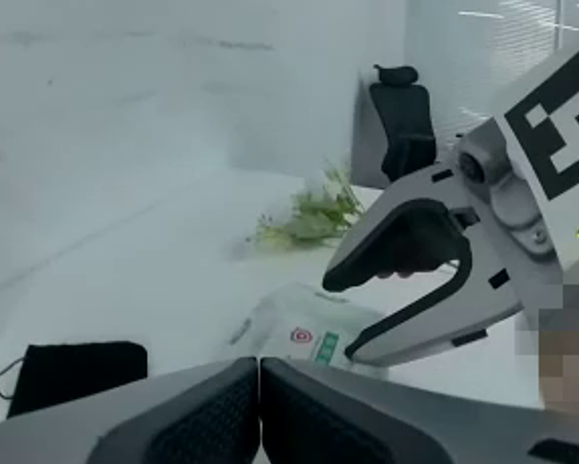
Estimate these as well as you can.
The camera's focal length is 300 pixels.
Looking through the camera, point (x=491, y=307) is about 126 mm away.
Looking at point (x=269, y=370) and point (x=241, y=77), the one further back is point (x=241, y=77).
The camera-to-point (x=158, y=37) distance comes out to 452 mm.
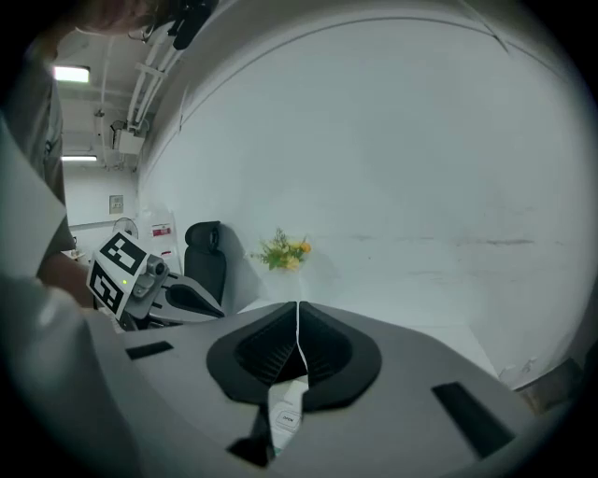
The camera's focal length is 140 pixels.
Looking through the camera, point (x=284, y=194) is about 520 mm away.
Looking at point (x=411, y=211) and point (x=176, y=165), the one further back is point (x=176, y=165).
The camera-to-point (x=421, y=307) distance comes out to 360 mm.
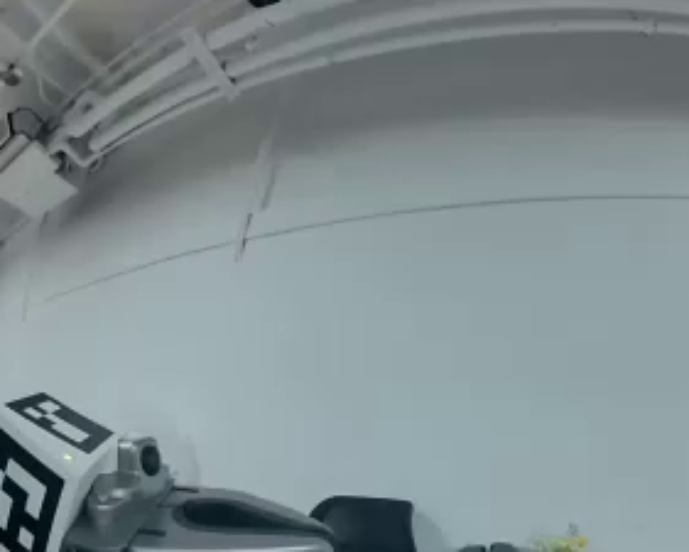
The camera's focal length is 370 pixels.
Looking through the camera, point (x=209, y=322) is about 1610 mm away.
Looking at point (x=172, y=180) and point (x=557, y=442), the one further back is point (x=172, y=180).
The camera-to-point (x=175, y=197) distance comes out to 2193 mm.
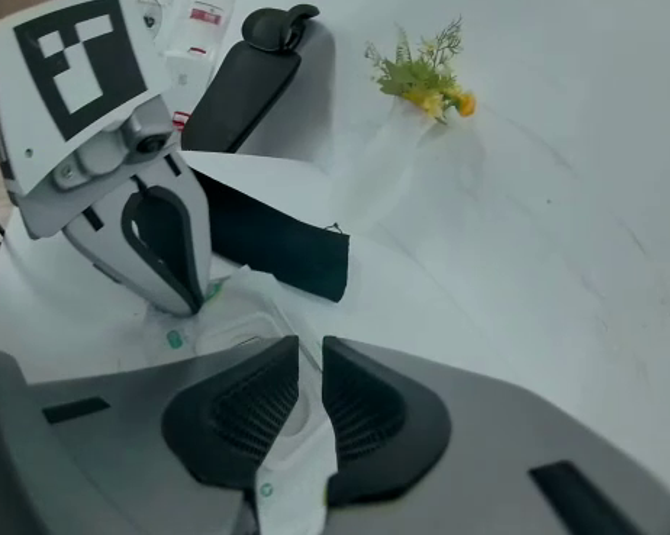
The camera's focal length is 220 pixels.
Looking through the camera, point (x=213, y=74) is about 811 mm away.
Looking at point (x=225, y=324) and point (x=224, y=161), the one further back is point (x=224, y=161).
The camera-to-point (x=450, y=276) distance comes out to 421 mm.
